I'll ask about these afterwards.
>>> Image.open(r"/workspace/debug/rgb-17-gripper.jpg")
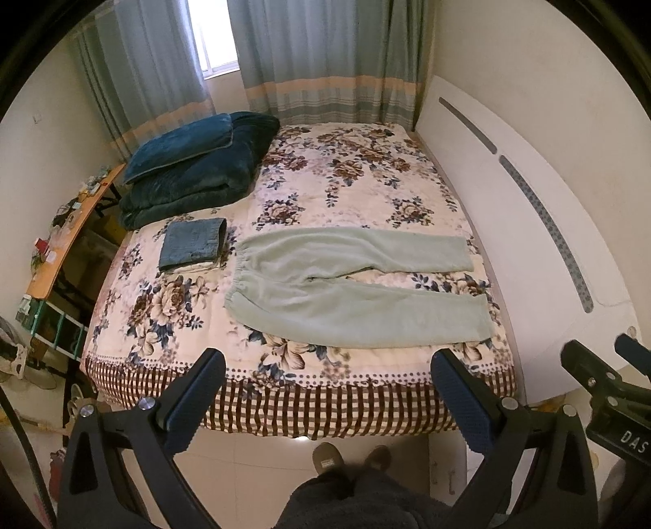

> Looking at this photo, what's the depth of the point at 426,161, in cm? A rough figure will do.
130
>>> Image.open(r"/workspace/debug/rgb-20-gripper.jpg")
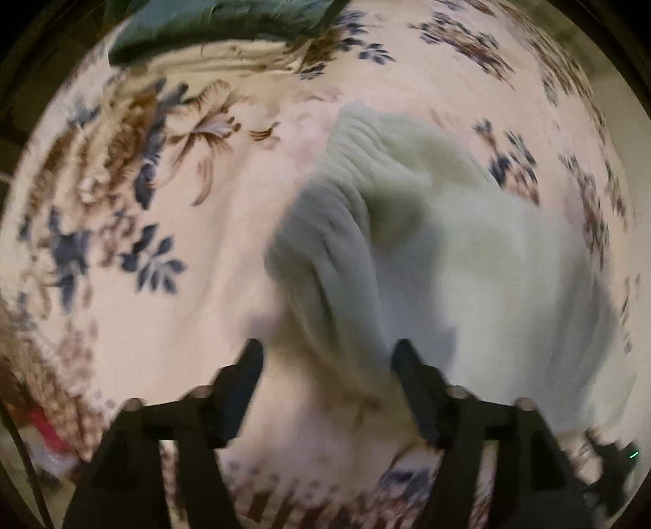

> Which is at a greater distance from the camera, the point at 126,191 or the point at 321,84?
point at 321,84
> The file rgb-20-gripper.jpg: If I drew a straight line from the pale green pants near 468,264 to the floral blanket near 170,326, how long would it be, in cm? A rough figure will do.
26
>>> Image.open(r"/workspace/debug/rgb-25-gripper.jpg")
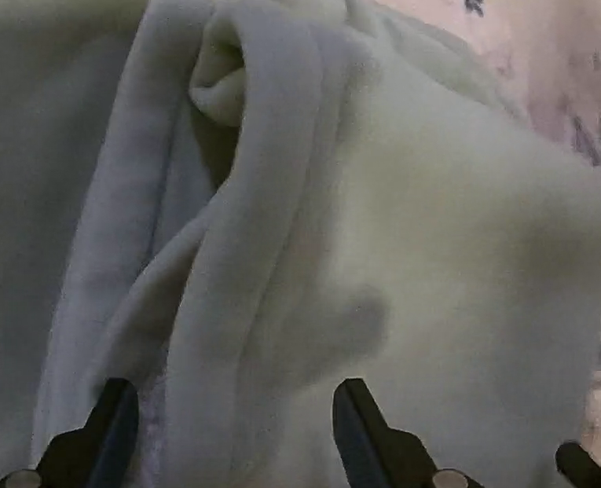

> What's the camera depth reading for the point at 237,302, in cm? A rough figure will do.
11
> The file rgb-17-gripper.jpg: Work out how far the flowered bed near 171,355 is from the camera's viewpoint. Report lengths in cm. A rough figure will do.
71
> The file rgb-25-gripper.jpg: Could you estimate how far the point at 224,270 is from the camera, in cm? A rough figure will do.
11
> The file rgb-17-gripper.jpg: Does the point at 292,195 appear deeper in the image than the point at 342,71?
No
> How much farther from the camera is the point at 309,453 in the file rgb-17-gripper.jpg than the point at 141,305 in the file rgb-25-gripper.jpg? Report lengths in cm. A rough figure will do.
83
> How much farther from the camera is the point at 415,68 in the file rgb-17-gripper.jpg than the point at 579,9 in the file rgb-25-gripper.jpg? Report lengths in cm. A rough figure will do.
85
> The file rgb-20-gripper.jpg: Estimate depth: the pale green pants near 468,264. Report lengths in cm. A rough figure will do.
18
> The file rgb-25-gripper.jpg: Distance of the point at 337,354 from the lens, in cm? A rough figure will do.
15
